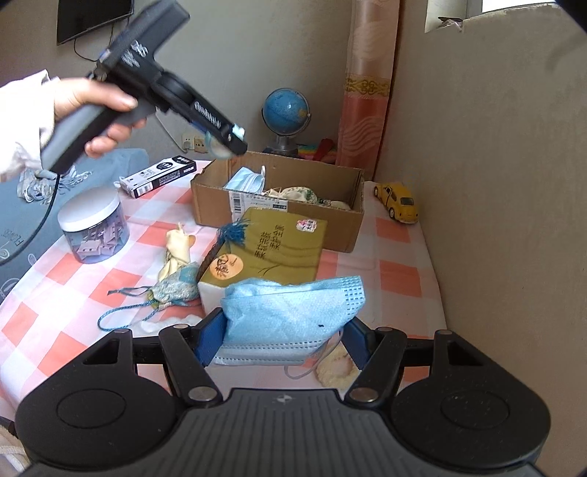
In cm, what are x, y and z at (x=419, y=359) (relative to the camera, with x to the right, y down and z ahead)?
(4.8, 3.8, 8.3)

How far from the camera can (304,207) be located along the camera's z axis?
0.319 m

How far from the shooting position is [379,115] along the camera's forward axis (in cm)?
78.4

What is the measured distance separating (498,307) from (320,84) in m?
1.224

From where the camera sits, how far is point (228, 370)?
0.221 m

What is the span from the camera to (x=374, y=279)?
0.317 m

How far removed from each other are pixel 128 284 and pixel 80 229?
0.324 ft

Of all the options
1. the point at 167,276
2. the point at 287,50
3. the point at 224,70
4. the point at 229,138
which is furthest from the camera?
the point at 224,70

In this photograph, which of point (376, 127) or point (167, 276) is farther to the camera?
point (376, 127)

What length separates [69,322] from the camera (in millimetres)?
234

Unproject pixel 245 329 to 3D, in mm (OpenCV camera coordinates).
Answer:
(-17, 35, 121)

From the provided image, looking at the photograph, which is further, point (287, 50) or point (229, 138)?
point (287, 50)

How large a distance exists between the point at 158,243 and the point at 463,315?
1.286ft

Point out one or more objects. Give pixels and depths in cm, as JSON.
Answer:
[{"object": "folded blue face mask", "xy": [289, 312], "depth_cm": 12.3}, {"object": "box", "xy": [279, 219], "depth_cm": 29.6}, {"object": "globe", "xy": [285, 113], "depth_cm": 102.3}, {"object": "white-lidded jar", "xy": [93, 224], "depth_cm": 28.3}, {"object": "blue sachet", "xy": [174, 289], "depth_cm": 26.5}, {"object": "gold tissue pack", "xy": [272, 252], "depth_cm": 25.3}]

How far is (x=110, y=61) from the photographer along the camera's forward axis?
0.436 feet

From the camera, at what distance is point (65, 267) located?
0.302 metres

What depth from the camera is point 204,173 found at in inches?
14.20

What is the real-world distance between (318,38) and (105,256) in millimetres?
1224
